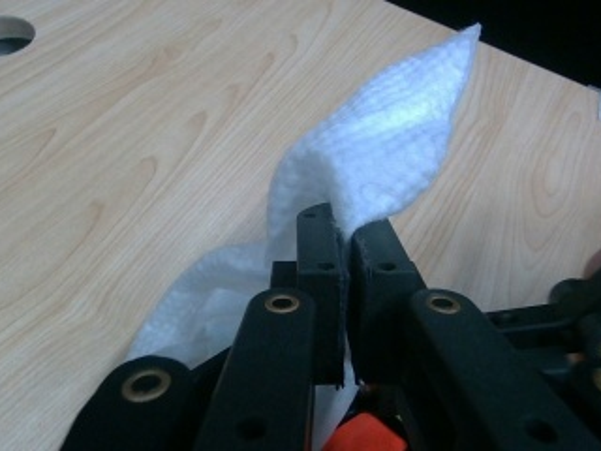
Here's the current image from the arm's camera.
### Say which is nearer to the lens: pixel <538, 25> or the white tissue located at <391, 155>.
The white tissue located at <391, 155>

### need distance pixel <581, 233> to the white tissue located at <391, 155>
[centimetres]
21.5 centimetres

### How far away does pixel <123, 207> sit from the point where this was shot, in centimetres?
22.6 centimetres

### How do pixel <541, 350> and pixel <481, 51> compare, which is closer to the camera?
Pixel <541, 350>

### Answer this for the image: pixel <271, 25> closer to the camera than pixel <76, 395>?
No

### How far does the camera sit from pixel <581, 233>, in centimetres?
25.5 centimetres

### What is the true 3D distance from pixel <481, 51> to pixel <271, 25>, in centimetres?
18.2 centimetres

